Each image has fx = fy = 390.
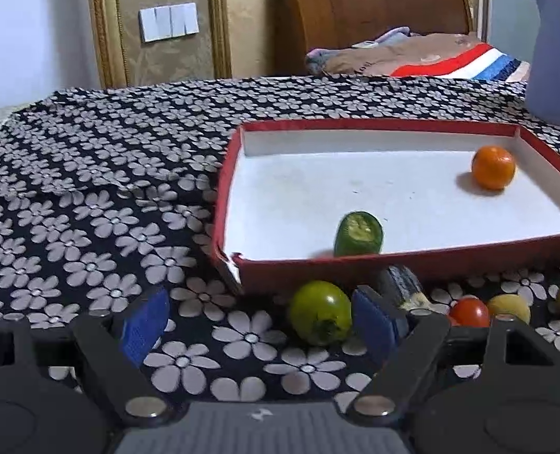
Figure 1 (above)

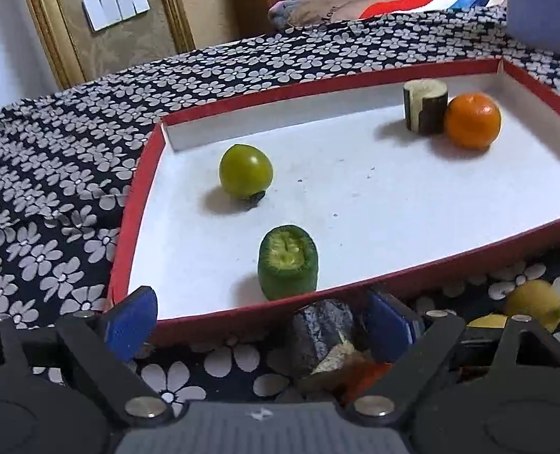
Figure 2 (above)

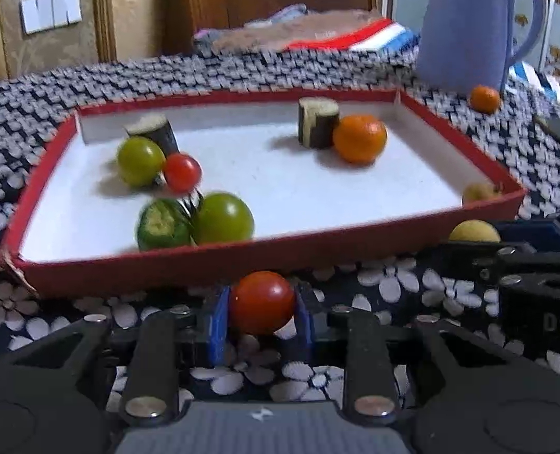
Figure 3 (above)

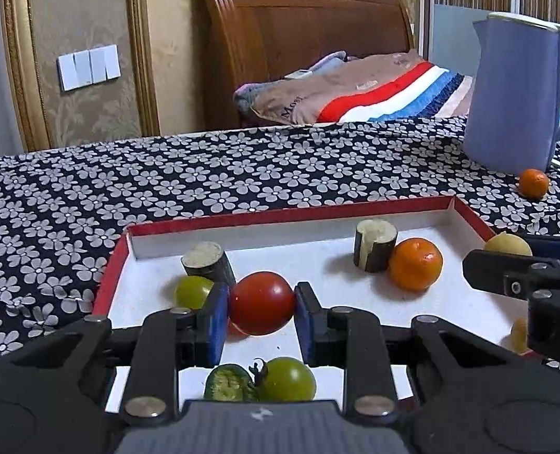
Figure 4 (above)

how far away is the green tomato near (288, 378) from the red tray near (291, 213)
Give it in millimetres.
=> 168 mm
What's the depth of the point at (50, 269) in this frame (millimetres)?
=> 318 mm
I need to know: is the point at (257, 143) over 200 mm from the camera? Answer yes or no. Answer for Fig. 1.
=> yes
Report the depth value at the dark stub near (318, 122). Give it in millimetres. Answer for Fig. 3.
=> 307 mm
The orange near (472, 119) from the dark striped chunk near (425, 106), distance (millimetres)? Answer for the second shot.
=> 37 mm
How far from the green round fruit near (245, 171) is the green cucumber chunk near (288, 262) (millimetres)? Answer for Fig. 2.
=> 84 mm
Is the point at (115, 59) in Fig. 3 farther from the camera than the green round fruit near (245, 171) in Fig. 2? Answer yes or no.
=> yes
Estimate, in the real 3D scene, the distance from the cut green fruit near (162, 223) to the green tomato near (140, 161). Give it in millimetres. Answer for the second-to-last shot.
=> 78 mm
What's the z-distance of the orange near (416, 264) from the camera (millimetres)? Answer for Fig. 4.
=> 288 mm
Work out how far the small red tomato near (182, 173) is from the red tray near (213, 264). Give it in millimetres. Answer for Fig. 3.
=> 91 mm
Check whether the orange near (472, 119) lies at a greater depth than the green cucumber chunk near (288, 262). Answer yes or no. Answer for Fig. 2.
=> yes
